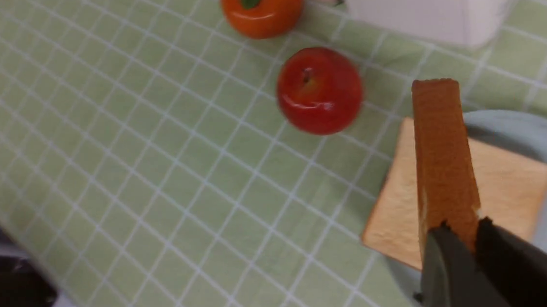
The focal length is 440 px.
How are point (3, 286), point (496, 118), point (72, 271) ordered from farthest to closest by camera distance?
point (72, 271) > point (3, 286) > point (496, 118)

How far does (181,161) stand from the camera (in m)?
0.514

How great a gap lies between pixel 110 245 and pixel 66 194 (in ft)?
0.356

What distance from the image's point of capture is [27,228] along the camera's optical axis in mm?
599

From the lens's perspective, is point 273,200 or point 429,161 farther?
point 273,200

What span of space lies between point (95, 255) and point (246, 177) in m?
0.214

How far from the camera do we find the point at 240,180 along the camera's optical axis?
1.545ft

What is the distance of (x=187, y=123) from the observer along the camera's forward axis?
0.527 m

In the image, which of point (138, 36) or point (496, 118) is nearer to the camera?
point (496, 118)

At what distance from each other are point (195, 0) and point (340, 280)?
0.399 meters

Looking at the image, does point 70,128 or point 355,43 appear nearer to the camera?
point 355,43

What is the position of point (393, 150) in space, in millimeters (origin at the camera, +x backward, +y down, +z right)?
(-407, -2, 112)

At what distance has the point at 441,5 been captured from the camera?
12.99 inches

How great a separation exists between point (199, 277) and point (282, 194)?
123 mm

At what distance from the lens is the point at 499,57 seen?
0.392 m

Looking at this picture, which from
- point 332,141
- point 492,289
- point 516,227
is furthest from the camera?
point 332,141

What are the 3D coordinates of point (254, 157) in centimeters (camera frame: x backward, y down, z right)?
(-47.2, 0.4, -2.0)

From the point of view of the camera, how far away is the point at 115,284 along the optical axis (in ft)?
1.667

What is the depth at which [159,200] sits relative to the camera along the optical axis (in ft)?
1.681

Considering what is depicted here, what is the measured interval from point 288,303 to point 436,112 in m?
0.324

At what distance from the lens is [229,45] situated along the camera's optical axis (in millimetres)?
533

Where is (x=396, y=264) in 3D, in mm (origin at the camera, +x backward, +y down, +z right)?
(-373, 95, 105)

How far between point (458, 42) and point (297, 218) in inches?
8.46
